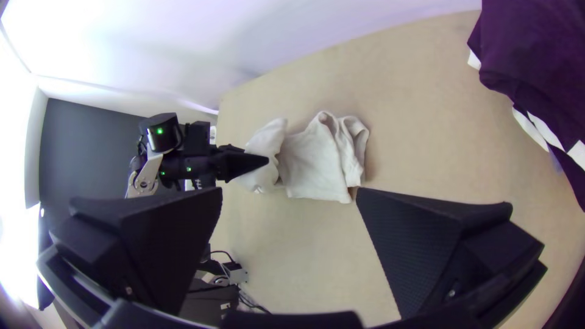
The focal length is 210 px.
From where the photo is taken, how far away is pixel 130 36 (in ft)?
1.562

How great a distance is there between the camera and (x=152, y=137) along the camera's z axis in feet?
0.967

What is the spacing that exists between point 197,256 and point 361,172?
12.61 inches

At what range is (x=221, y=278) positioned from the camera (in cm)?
53.6

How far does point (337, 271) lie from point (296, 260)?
12.1 cm

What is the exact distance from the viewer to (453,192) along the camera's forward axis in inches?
9.74

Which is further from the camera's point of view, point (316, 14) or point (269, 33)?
point (269, 33)

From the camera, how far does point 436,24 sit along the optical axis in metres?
0.283

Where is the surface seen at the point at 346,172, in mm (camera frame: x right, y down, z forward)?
(97, 59, 368)

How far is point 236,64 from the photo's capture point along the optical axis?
2.472 feet

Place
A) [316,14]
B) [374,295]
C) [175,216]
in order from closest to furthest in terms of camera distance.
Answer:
[175,216]
[374,295]
[316,14]

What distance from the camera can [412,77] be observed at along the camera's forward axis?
1.057 feet

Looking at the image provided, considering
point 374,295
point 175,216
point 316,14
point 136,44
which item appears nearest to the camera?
point 175,216

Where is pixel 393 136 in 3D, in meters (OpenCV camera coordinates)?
(0.178, -0.005, 0.339)

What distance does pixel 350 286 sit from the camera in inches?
13.31

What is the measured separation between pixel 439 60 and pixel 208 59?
0.731 meters

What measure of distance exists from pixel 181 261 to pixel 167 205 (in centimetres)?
2.4

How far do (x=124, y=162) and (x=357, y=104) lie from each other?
1.730 meters

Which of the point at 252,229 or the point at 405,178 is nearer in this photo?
the point at 405,178

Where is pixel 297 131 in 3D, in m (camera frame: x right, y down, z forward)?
(0.010, -0.021, 0.515)

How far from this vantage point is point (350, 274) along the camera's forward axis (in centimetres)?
34.7

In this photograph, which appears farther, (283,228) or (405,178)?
(283,228)

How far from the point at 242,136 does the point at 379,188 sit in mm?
500
